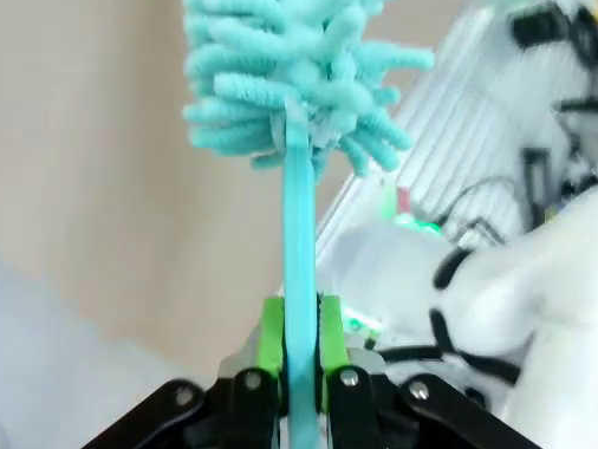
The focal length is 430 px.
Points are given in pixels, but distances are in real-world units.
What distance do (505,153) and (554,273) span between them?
45.9 centimetres

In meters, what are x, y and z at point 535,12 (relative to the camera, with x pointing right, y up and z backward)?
(0.461, 0.404, -0.668)

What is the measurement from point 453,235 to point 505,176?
0.172m

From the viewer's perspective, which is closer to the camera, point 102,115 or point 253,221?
point 102,115

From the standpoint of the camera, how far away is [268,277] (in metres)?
0.381

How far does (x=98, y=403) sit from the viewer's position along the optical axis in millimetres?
393

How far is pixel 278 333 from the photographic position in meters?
0.124

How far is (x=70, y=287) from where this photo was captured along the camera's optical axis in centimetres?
30.7

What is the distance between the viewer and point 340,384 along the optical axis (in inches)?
4.07

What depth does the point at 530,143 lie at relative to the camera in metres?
0.749

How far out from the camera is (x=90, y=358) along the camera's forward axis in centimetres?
38.5

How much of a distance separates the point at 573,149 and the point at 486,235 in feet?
0.867

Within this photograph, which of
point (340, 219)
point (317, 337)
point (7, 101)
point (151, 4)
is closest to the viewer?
point (317, 337)

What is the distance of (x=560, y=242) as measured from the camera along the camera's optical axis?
32.5cm

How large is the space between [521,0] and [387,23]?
1.825 ft

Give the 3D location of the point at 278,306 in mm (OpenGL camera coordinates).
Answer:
(-6, -26, -135)

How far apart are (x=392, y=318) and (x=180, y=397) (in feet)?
1.325

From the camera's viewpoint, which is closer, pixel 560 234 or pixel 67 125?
pixel 67 125

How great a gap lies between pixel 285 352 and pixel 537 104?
0.849 m

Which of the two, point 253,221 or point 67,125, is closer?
point 67,125

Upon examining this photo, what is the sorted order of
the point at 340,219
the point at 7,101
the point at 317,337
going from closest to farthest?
the point at 317,337, the point at 7,101, the point at 340,219

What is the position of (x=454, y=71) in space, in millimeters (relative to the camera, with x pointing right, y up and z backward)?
(257, 250, -644)

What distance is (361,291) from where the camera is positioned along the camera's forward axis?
52.0cm
